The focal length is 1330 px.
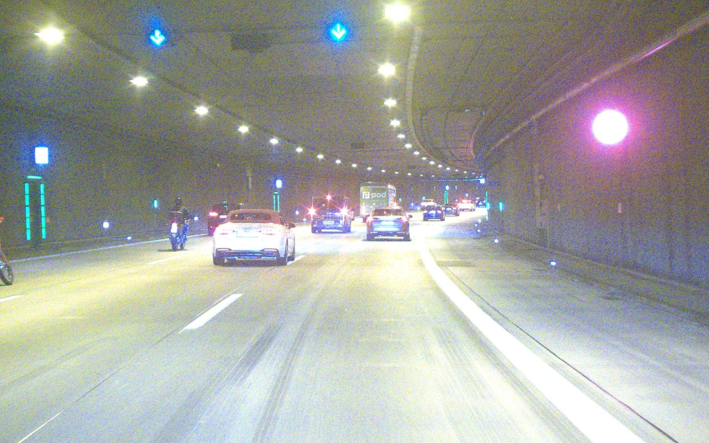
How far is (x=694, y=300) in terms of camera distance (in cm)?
1965

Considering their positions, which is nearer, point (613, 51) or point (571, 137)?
point (613, 51)

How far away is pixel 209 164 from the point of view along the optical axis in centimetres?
7323

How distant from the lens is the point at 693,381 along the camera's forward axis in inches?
460

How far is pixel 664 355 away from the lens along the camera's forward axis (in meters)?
13.6

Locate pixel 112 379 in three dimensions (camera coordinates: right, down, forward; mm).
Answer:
(-2057, 1342, 11315)

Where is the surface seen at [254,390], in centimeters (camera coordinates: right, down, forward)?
(-80, 136, 1074)

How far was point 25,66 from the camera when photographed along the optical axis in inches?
1290

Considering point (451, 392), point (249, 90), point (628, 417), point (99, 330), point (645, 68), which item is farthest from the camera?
point (249, 90)

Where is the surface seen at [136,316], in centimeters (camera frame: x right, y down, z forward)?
(-288, 124, 1752)

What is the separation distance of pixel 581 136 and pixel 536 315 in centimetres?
1719

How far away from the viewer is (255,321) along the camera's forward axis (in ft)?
55.6

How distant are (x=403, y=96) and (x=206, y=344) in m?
31.3

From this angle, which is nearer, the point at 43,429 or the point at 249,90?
the point at 43,429

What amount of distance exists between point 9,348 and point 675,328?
26.7 ft

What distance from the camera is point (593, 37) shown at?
30.1 meters

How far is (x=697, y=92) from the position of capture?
21.4m

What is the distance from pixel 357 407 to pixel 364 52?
22.6 metres

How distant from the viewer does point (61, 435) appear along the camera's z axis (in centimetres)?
864

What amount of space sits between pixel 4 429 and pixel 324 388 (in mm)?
3015

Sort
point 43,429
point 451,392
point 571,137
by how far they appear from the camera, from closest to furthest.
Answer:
point 43,429
point 451,392
point 571,137

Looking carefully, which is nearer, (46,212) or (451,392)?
(451,392)

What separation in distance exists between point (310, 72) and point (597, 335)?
2166 centimetres
